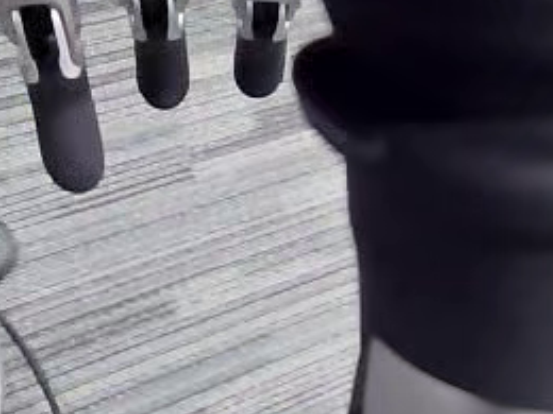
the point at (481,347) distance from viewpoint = 6.8cm
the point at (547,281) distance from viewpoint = 6.3cm
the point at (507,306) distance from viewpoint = 6.5cm
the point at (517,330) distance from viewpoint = 6.6cm
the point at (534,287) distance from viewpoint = 6.4cm
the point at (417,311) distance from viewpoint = 7.0cm
